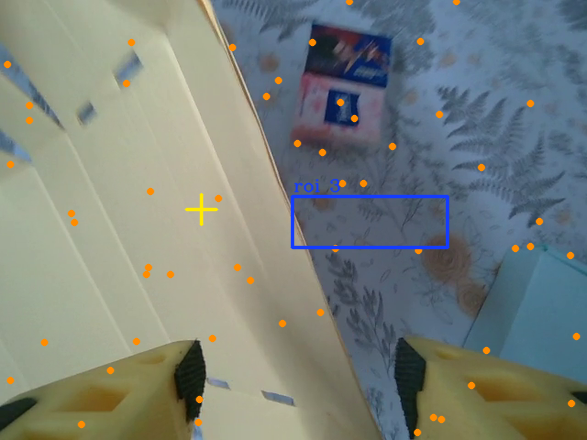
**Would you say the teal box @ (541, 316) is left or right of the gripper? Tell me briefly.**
I'm going with right.

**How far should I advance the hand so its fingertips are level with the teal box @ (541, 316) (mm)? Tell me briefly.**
Approx. 140 millimetres.

